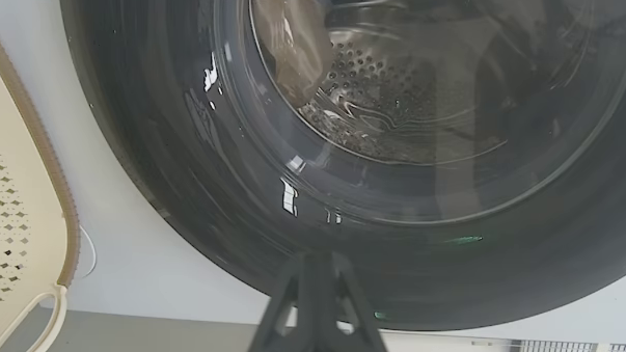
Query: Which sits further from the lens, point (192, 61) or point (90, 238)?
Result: point (90, 238)
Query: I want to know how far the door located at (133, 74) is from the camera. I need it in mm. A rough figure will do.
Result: 359
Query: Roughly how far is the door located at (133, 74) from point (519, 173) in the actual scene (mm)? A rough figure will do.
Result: 293
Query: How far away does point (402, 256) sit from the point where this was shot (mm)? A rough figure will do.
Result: 404
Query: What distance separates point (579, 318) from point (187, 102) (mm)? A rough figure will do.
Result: 382
